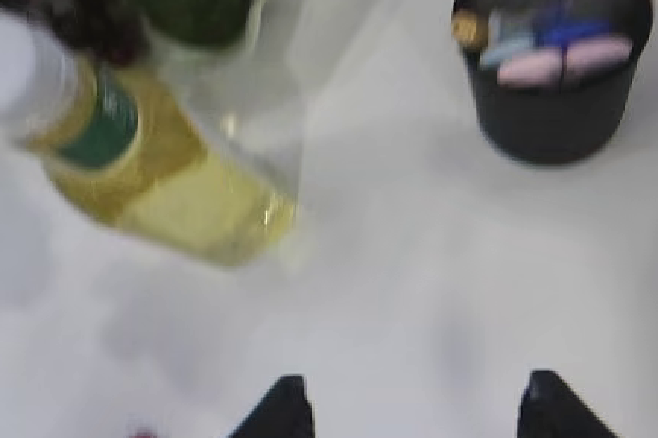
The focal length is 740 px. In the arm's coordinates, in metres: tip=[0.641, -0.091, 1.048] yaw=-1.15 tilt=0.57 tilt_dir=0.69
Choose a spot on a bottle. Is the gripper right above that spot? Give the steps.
Bottle: at (116, 143)
Going straight down, the gripper lands at: (488, 349)
Gap right in the image ≈ -0.127 m
Gap up in the image ≈ 0.079 m
Image right, in the arm's axes = (cos(yaw), sin(yaw)) = (cos(-1.15), sin(-1.15)) = (0.408, -0.913)
Image up, in the arm's axes = (-sin(yaw), cos(yaw)) = (0.913, 0.408)
Move = gap right * image right + gap up * image up = -0.127 * (0.408, -0.913) + 0.079 * (0.913, 0.408) = (0.020, 0.148) m
New position = tip + move = (0.641, -0.091) + (0.020, 0.148) = (0.661, 0.057) m
Distance to move = sqrt(0.020^2 + 0.148^2) = 0.149 m
Lined up (within 0.02 m)? 0.149 >= 0.02, so no
